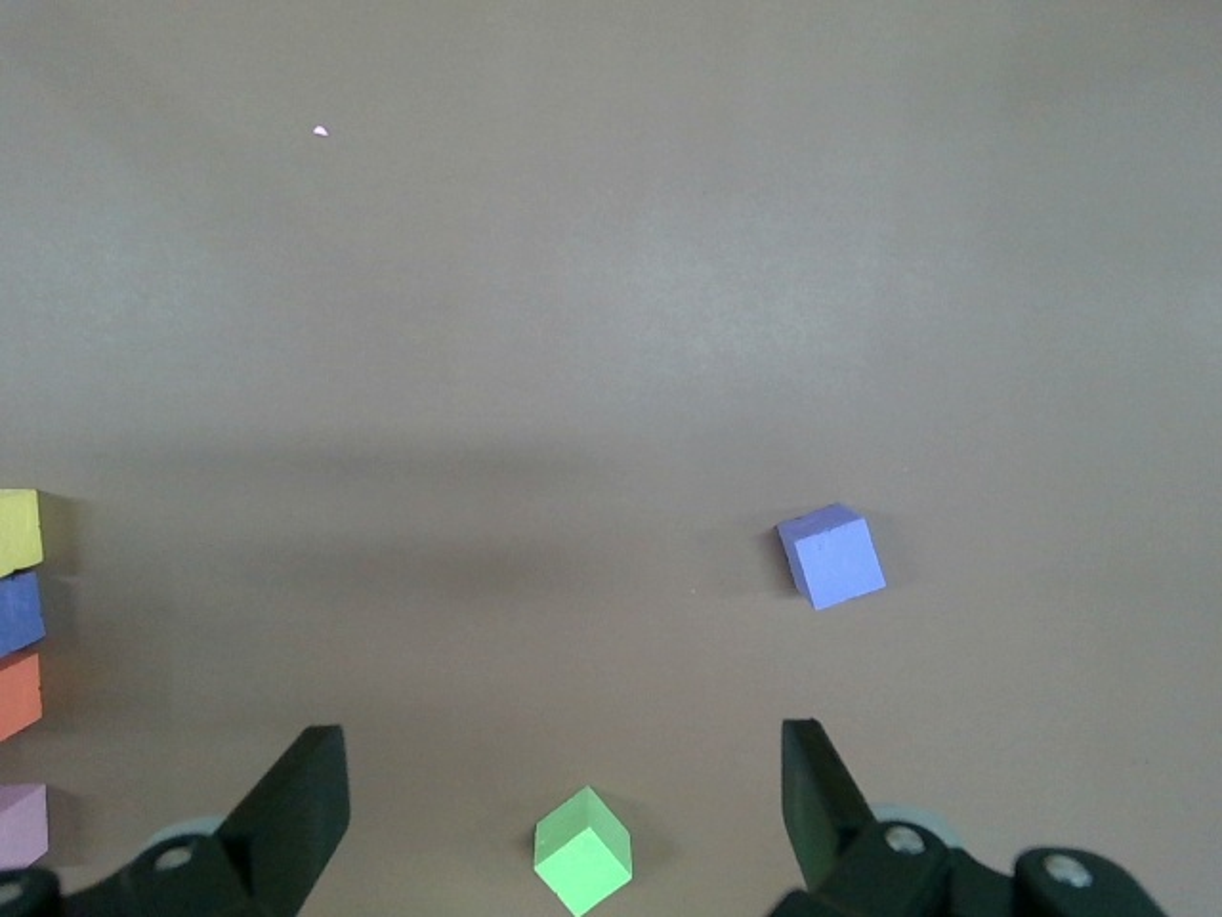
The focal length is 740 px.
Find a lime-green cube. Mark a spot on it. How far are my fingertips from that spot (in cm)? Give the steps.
Where the fingertips would meet: at (566, 730), depth ~ 16.4 cm
Lime-green cube: at (583, 845), depth ~ 60.4 cm
Ahead = object depth - fingertip depth = 60.4 - 16.4 = 44.0 cm
Right of the fingertips ~ -1.6 cm
Down from the fingertips ~ 25.6 cm
Total distance = sqrt(ahead**2 + right**2 + down**2) = sqrt(44.0**2 + (-1.6)**2 + 25.6**2) = 50.9 cm
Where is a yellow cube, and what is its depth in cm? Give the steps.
Location: (20, 505)
Edges: (21, 490), (21, 568)
Size in pixels = 568 - 490 = 78 px
True size ~ 6.4 cm
Depth = focal length * true size / size in pixels = 740 * 6.4 / 78 = 60.7 cm
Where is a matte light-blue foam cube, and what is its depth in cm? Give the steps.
Location: (829, 545)
Edges: (816, 510), (846, 599)
Size in pixels = sqrt((846 - 816)**2 + (599 - 510)**2) = 94 px
True size ~ 7.6 cm
Depth = focal length * true size / size in pixels = 740 * 7.6 / 94 = 59.8 cm
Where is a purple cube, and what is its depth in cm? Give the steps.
Location: (23, 629)
Edges: (22, 572), (22, 648)
Size in pixels = 648 - 572 = 76 px
True size ~ 6.3 cm
Depth = focal length * true size / size in pixels = 740 * 6.3 / 76 = 61.3 cm
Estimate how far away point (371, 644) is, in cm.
63.7
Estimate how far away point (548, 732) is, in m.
0.65
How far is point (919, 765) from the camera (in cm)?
65.9
